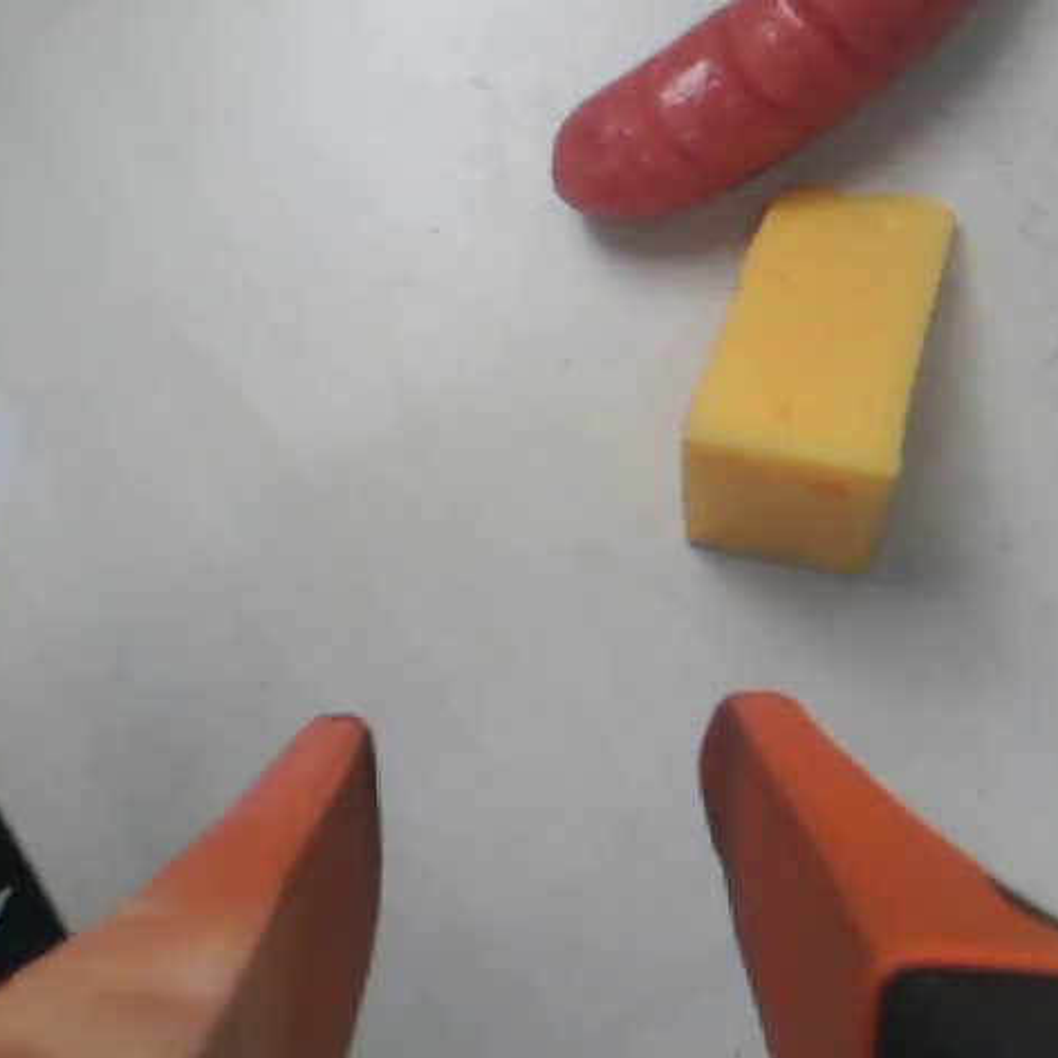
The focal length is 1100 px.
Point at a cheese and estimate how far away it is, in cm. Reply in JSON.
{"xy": [817, 370], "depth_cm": 17.4}
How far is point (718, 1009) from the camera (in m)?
0.21
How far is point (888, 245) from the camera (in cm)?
19.0
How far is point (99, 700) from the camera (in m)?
0.25
